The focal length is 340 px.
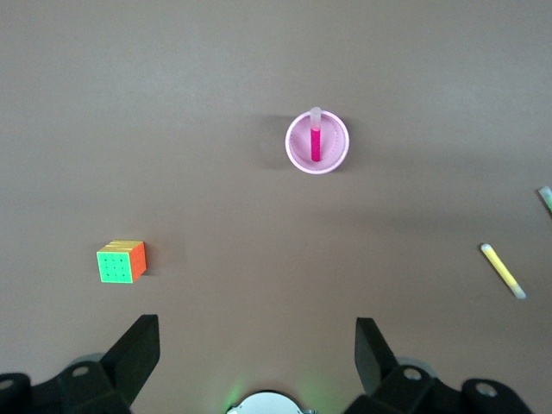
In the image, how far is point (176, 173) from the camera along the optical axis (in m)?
0.599

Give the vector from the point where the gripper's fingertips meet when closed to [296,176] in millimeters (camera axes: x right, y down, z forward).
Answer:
(41, -122, 424)

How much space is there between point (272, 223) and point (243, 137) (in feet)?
0.532

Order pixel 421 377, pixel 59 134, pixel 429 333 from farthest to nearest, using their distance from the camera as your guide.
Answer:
pixel 429 333
pixel 59 134
pixel 421 377

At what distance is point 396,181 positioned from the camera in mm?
581

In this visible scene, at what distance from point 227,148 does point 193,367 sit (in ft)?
1.552

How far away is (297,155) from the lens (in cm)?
56.5

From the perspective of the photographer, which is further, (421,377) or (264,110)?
(264,110)

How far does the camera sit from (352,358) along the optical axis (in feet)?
2.245

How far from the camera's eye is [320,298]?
25.61 inches

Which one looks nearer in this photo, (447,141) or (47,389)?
(47,389)

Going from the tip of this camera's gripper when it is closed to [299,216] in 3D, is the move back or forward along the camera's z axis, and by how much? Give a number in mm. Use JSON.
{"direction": "forward", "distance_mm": 443}

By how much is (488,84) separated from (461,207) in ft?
0.670

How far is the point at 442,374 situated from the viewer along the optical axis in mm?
682

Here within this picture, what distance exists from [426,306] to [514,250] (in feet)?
0.613

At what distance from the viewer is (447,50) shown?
0.520m

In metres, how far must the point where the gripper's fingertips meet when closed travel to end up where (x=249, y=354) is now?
0.583

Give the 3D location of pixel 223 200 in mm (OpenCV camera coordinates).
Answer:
(-99, -18, 607)

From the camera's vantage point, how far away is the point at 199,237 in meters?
0.630

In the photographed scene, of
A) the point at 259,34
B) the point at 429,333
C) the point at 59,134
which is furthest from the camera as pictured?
the point at 429,333

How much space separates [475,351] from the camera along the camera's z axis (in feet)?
2.175

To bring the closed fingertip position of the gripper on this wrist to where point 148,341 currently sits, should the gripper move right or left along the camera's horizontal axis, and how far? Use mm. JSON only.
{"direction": "left", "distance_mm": 44}

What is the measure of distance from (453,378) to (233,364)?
17.98 inches

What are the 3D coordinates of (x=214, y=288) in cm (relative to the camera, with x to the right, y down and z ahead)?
(-12.6, 15.3, 65.8)

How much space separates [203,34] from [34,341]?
2.360ft

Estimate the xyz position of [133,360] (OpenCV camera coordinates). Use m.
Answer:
(-0.054, 0.056, 0.124)
